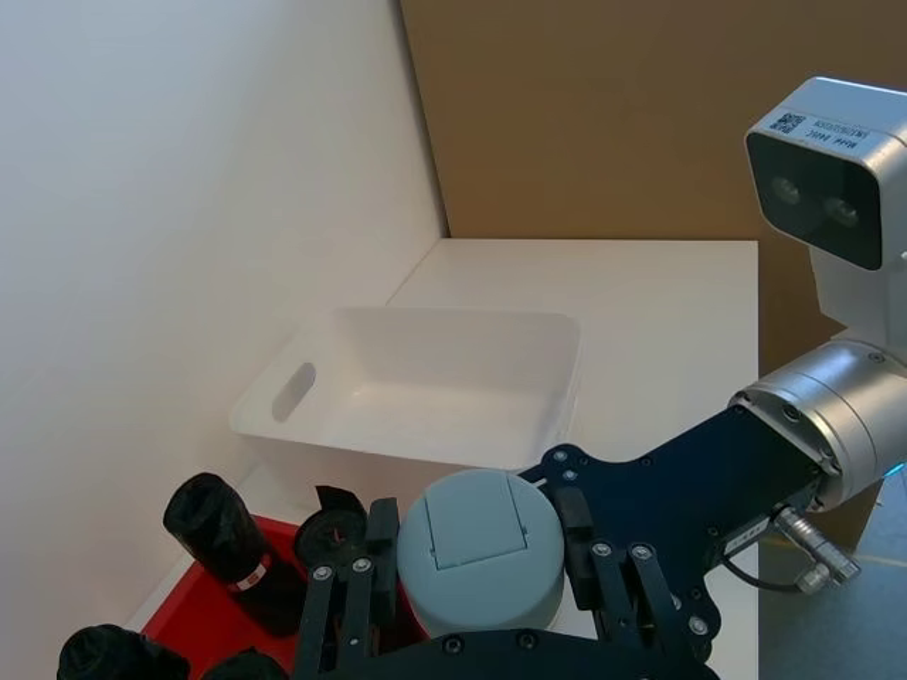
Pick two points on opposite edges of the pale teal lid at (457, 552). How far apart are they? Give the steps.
True size ≈ 4.9 cm
Edge pixels: (398, 557), (562, 544)
Apparent size = √((562 - 398)² + (557 - 544)²) = 165 px
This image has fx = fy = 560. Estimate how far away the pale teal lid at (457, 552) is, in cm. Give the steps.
Depth = focal length · true size / apparent size = 560 · 4.9 / 165 = 16.6 cm
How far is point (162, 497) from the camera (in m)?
0.51
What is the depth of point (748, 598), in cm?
40.8
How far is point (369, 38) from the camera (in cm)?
75.2
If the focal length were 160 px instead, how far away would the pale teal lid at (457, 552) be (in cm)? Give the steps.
Depth = focal length · true size / apparent size = 160 · 4.9 / 165 = 4.8 cm
